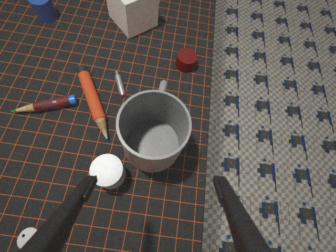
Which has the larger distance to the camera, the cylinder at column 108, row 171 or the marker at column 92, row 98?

I'd go with the marker.

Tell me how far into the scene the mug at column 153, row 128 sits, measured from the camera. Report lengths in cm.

The mug at column 153, row 128 sits about 31.3 centimeters away.

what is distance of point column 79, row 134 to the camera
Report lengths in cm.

Looks like 30.2 centimeters.

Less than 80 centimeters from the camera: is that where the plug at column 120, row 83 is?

yep

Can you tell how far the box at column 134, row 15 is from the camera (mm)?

I'd say 346 millimeters.

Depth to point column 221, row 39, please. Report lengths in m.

Estimated at 1.429 meters.

